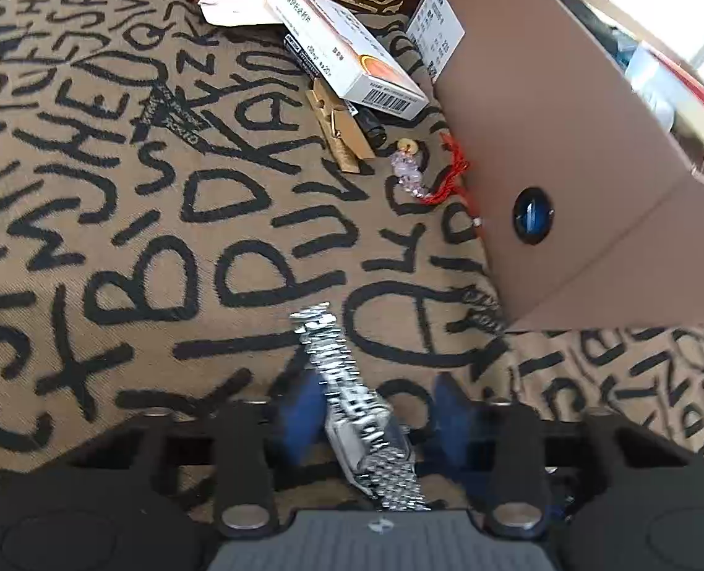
What is the depth value of the spot at pixel (378, 469)?
A. 2.7 cm
B. 8.0 cm
C. 4.6 cm
D. 13.8 cm
-> D
Say the depth of the spot at pixel (360, 359).
A. 145.0 cm
B. 35.4 cm
C. 17.5 cm
D. 71.7 cm
-> C
Could you work out the distance between the spot at pixel (135, 296) and the spot at pixel (281, 291)?
A. 3.8 cm
B. 8.3 cm
C. 12.3 cm
D. 5.7 cm
-> D
If I'm looking through this camera, how far away is the spot at pixel (316, 484)?
A. 3.1 cm
B. 13.9 cm
C. 1.5 cm
D. 6.6 cm
-> B
Which is more close to camera, the spot at pixel (135, 296) or the spot at pixel (425, 37)?
A. the spot at pixel (425, 37)
B. the spot at pixel (135, 296)
-> B
